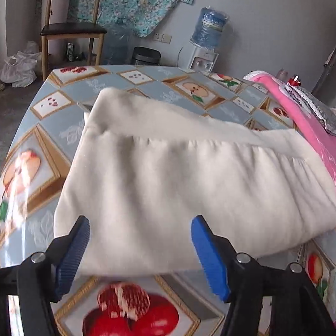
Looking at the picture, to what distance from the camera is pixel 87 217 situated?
0.511 feet

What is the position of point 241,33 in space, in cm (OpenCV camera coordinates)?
(83.2, -138.5, 158.7)

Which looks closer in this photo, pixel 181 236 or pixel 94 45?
pixel 181 236

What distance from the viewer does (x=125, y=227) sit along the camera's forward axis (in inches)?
6.27

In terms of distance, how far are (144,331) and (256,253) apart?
0.449 feet

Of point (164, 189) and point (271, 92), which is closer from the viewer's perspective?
point (164, 189)

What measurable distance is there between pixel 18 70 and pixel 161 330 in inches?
59.91

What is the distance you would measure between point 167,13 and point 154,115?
172.2cm

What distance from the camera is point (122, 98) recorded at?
0.875ft

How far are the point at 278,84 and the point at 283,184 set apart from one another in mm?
688

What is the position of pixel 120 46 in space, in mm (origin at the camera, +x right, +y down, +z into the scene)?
(-371, -1051, 1402)

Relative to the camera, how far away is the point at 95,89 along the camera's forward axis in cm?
33.1

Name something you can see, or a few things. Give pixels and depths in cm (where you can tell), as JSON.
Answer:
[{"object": "folded cream fabric garment", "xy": [186, 187], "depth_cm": 20.6}, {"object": "pink flowered blanket", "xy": [334, 155]}]

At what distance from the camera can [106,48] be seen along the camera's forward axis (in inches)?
54.49

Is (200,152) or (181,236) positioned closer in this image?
(181,236)

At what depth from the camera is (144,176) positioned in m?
0.200

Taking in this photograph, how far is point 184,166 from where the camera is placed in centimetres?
22.3

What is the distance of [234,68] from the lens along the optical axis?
1919 millimetres
